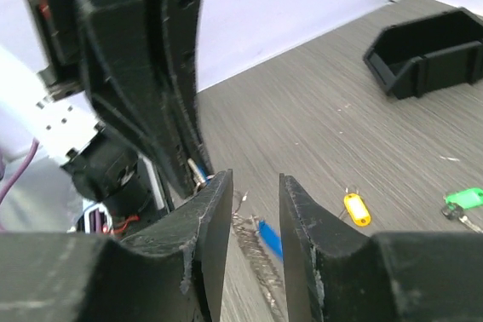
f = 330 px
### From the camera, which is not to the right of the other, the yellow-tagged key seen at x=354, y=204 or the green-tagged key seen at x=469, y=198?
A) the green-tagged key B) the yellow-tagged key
B

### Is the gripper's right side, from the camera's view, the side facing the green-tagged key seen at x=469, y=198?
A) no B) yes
B

